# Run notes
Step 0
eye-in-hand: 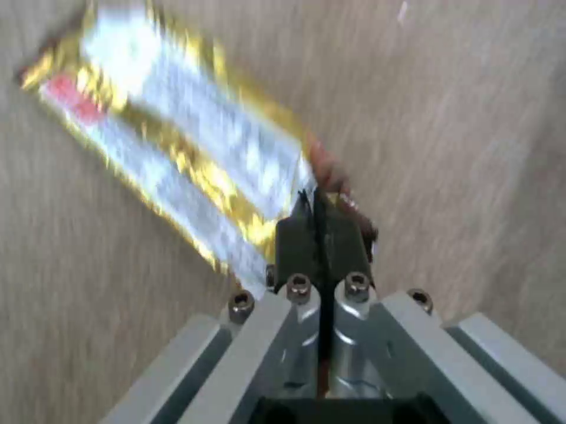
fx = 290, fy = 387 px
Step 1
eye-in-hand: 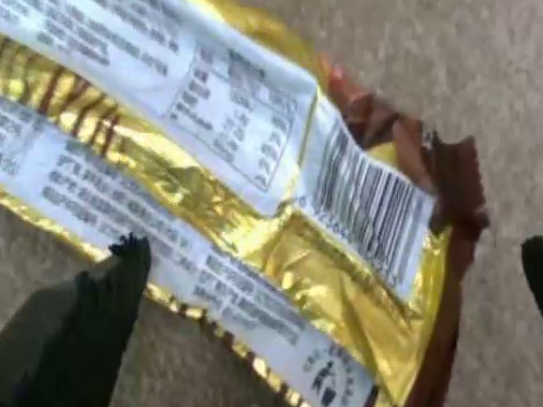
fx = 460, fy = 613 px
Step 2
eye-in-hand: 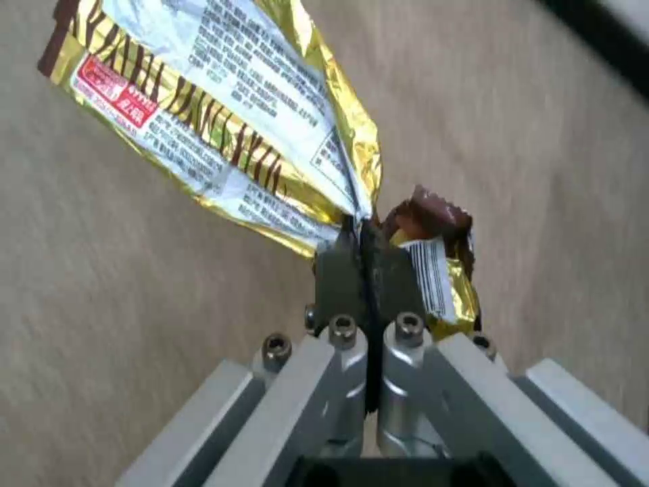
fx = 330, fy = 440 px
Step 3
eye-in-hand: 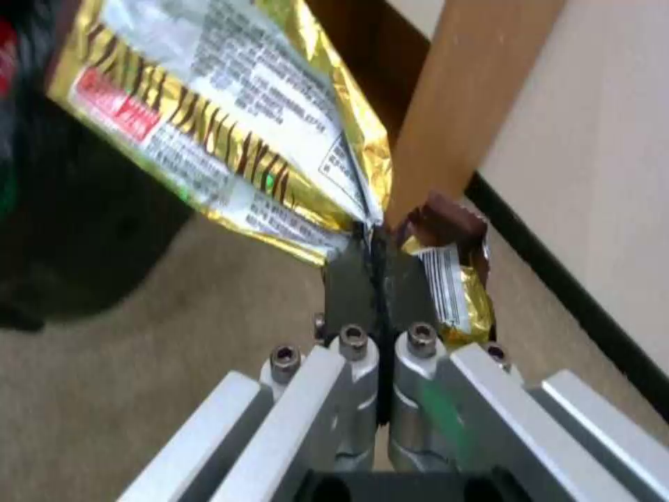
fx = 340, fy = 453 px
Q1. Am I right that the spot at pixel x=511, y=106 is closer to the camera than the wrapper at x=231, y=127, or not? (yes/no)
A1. No.

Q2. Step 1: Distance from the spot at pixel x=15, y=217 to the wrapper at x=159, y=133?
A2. Around 1.6 inches.

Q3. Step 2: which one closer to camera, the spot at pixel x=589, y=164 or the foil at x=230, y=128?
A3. The foil at x=230, y=128.

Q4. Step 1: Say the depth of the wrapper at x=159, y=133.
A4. Around 5.2 inches.

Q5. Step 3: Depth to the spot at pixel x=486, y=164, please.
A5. Around 30.0 inches.

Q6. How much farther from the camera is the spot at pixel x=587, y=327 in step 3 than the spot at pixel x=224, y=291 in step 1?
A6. 20.8 inches.

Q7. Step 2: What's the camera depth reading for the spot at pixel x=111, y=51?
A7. Around 4.7 inches.

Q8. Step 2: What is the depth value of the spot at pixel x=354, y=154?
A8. Around 4.9 inches.

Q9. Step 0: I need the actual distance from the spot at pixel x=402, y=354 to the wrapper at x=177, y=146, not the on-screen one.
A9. Around 5.3 inches.

